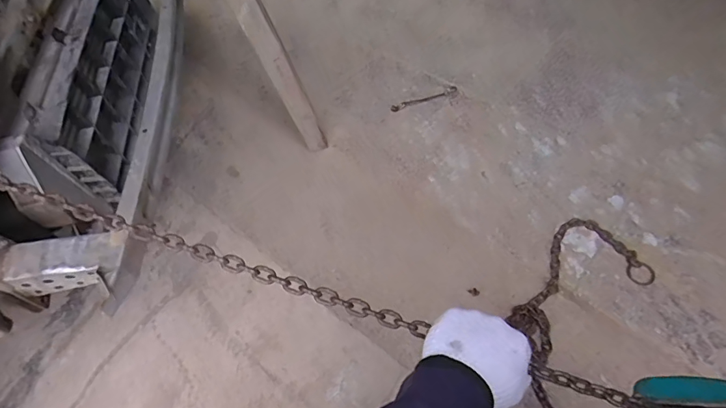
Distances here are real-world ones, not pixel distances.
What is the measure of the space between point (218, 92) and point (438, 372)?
1128 millimetres

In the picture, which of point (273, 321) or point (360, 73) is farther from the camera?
point (360, 73)

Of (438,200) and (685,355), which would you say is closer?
(685,355)

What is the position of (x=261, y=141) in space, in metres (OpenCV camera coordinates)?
(-0.270, -0.165, 1.199)

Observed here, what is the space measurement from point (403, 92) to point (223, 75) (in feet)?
1.803

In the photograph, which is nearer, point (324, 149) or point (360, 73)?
point (324, 149)

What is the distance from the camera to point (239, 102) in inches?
50.73

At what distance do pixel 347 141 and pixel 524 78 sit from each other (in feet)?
1.861

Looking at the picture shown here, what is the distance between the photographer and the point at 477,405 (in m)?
0.415

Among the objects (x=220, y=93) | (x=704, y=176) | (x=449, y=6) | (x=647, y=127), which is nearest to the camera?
(x=704, y=176)

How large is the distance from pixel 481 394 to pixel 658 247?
71.1 cm

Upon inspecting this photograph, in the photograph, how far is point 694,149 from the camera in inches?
42.94

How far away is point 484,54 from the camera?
1396 mm

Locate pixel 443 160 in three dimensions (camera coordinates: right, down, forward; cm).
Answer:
(20.1, -10.8, 112.4)

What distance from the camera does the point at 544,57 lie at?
1.421 m

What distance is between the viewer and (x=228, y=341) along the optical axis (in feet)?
3.002

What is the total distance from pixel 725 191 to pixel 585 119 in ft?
1.129

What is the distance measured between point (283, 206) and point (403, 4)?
2.975ft

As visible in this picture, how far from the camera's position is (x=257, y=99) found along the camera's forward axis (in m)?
1.284

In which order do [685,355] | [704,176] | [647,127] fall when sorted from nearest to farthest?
[685,355] < [704,176] < [647,127]

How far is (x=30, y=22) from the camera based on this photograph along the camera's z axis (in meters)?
0.757

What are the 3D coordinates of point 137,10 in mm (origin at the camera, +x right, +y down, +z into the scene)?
(-505, -435, 1013)

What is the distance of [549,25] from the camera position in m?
1.455
